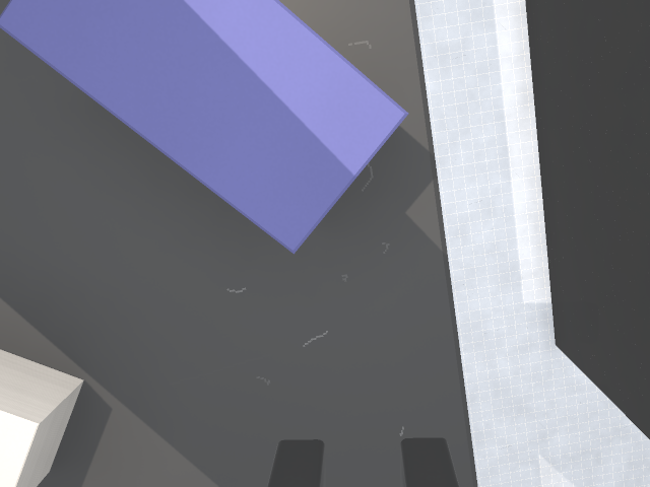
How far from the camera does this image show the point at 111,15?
0.12 m

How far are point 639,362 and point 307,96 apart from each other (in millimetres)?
796

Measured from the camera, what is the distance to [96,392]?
185mm

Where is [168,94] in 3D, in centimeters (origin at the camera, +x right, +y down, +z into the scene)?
(-3.5, -3.3, 12.0)

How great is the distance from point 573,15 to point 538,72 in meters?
0.17

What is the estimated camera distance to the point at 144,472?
0.19m

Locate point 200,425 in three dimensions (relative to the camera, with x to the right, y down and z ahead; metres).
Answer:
(-0.043, 0.064, 0.187)

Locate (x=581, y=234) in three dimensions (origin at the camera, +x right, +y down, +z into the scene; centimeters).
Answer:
(43.6, -1.5, 85.9)

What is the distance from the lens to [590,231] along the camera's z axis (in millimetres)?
822

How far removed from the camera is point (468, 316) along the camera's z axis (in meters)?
1.07

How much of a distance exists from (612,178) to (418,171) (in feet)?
2.23

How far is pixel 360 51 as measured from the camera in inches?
6.25

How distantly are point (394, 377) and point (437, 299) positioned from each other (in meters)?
0.03

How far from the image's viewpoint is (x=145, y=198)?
17.0cm

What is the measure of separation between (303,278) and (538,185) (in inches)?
37.25

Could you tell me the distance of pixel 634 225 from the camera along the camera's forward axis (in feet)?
2.25

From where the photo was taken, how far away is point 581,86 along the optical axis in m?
0.77
